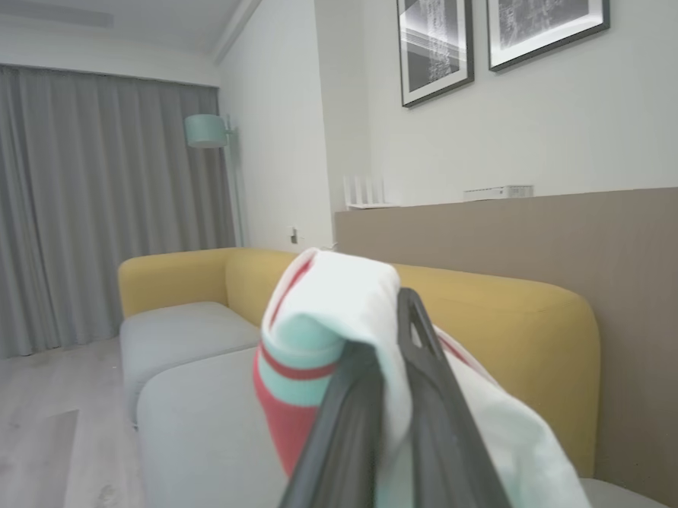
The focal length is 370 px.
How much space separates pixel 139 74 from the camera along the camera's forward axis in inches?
128.19

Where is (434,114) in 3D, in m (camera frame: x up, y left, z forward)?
(0.614, -0.421, 1.609)

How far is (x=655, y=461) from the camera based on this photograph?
720 millimetres

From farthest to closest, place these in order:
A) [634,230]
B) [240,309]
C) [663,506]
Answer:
[240,309] → [634,230] → [663,506]

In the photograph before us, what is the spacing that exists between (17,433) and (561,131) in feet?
8.276

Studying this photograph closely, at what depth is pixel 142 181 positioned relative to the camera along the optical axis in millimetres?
3321

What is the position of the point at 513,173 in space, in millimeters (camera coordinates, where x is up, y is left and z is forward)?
(295, -628, 1282)

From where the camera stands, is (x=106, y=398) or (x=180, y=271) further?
(x=180, y=271)

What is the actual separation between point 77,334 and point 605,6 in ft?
12.317

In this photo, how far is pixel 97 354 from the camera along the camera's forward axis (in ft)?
9.070

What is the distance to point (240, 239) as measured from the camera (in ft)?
11.483

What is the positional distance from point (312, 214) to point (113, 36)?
2.445 metres

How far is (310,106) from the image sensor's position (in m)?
2.018

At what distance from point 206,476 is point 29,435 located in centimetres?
146.1

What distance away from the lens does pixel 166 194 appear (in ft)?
11.185

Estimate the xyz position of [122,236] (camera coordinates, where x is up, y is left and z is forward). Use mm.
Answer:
(142, 1747, 3253)

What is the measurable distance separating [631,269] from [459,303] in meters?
0.388

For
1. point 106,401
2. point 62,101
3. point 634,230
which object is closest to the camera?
point 634,230

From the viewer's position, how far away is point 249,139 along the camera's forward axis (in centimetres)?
294.7

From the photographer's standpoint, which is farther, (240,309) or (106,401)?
(240,309)

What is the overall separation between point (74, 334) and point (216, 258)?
1.406 m

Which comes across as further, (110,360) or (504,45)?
(110,360)

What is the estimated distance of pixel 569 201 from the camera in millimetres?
849
